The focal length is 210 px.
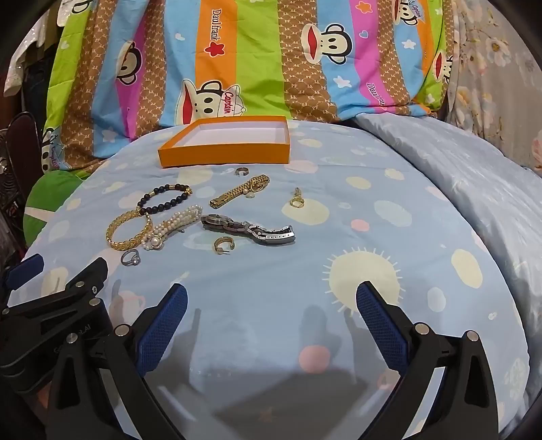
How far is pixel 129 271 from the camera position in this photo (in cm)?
15.3

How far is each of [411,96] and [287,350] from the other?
0.936 metres

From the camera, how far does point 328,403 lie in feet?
0.289

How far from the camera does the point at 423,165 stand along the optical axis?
0.305m

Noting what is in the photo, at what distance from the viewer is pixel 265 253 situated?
174 mm

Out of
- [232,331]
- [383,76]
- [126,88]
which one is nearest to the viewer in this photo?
[232,331]

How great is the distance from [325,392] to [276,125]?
19.02 inches

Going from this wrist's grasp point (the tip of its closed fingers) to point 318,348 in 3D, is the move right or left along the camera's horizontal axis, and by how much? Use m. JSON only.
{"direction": "right", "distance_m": 0.028}

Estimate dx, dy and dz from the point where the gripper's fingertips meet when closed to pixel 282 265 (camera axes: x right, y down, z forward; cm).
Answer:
(0.7, -0.7, 3.6)

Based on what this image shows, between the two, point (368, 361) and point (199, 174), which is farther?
point (199, 174)

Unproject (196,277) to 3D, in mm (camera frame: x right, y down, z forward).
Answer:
(-59, 39, 154)

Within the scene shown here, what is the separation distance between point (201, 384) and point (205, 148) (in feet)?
0.946

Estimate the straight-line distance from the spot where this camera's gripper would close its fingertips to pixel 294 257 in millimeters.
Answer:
46

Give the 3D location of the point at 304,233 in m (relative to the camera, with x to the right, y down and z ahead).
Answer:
(0.029, 0.005, 0.191)

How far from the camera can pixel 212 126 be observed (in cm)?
44.3

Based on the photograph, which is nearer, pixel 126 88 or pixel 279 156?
pixel 279 156

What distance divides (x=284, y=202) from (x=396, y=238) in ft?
0.413

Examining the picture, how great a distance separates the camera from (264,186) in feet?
0.821

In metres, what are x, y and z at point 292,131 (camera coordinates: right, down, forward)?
(0.045, -0.215, 0.433)

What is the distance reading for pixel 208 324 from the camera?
0.127 m

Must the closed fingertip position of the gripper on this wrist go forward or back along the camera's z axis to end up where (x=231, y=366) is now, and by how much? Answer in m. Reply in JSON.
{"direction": "back", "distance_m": 0.022}

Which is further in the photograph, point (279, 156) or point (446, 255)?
point (279, 156)

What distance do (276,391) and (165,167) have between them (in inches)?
13.24

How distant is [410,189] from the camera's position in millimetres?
264

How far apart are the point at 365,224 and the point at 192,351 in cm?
19.0

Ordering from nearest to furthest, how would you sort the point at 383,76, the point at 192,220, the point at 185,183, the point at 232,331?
the point at 232,331
the point at 192,220
the point at 185,183
the point at 383,76

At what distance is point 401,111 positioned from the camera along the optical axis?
58.3 centimetres
